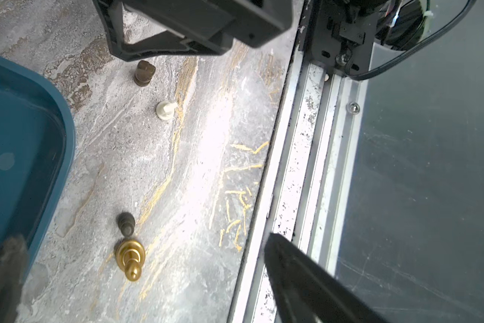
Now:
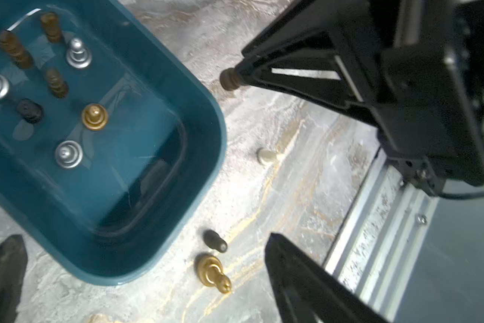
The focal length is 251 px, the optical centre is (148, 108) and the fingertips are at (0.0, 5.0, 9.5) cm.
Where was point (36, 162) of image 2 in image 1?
out of view
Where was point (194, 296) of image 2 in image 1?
[124, 286]
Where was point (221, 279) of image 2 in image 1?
[129, 267]
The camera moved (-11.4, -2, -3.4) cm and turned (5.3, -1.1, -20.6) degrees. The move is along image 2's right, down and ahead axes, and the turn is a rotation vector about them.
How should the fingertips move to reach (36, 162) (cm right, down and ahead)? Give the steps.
Same point in image 1: out of view, so can't triangulate
Depth by eye ~ 23.4 cm
Right of the camera ~ -10.5 cm
Down from the camera ~ 4.7 cm
From the fingertips = (right, down, depth) - fingertips = (-10.5, 4.7, 23.4) - (0.0, 5.0, 9.5) = (-10.5, -0.3, 13.9) cm
Between the fingers? no
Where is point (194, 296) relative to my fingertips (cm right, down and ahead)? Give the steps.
Same point in image 1: (124, 286)
Lens distortion: small
Corrected for the turn = (124, 286) rotated by (-5.3, 1.1, 20.6) degrees = (58, 301)
Parallax in x = 58 - 194 = -136 px
Pixels from centre = 58 - 148 = -90 px
Depth = (focal length * move right - pixels from centre * move ahead) / parallax = (251 * (-11.4) - (-90) * (-3.4)) / (-136) = (-2861.4 - 306) / (-136) = -3167.4 / (-136) = 23.3 cm
Right of the camera ~ 4.3 cm
Down from the camera ~ 16.4 cm
From the fingertips = (right, down, depth) - fingertips = (4.3, 16.4, 23.3) - (0.0, 5.0, 9.5) = (4.3, 11.4, 13.8) cm
Between the fingers? no
